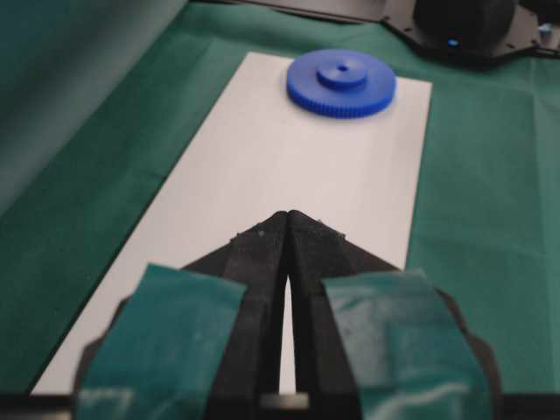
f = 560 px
Depth comparison between pixel (110, 270) and the small gear at (340, 83): which is farther? Reply in plain English. -> The small gear at (340, 83) is farther.
What's the distance to pixel (101, 13) from the camera position? Reply in plain English. -> I'd say 0.567 m.
Looking at this photo, what's the depth of pixel (37, 332)? Reply in plain English. -> About 0.371 m from the camera.
Is pixel (277, 81) out past 0.28 m from the camera? Reply YES or NO. -> YES
In three-dimensional space, how far apart are pixel (110, 270) and the small gear at (340, 83)? Reply in plain English. -> 0.297 m or so.
How much is the distance from pixel (423, 242) to pixel (101, 13)? Reply in plain English. -> I get 0.392 m.
How far off is pixel (540, 110) from whoever took this picture? Reply in plain English. -> It's about 0.588 m away.
Under 0.7 m from the camera, pixel (423, 242)? Reply YES or NO. -> YES
